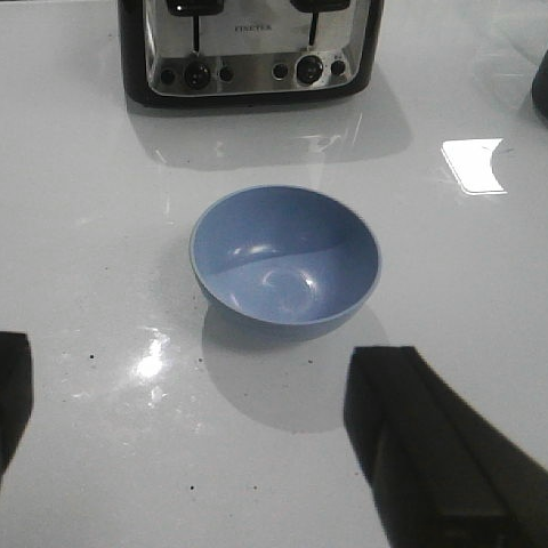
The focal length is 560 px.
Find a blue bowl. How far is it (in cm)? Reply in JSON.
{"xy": [285, 262], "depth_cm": 45.2}
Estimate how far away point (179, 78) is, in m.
0.573
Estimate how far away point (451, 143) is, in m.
0.564
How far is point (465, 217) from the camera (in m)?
0.493
